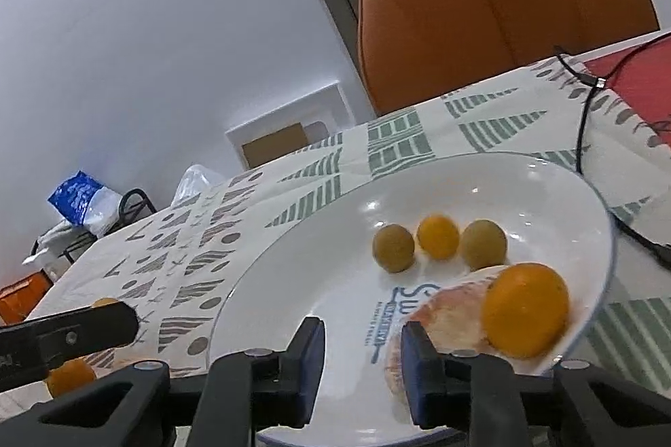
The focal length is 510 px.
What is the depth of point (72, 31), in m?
1.667
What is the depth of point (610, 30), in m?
0.675
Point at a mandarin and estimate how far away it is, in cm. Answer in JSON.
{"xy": [526, 310], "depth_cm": 18.3}
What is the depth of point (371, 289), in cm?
28.9
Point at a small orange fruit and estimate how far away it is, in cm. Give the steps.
Location: (439, 235)
Endpoints: (438, 214), (438, 260)
Apparent size = 260 − 214 = 46 px
Physical size ≈ 2.5 cm
Depth = focal length × physical size / apparent size = 510 × 2.5 / 46 = 27.7 cm
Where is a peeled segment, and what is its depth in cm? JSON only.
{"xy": [447, 315], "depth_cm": 21.8}
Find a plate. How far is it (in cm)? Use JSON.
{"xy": [264, 291], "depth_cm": 29.0}
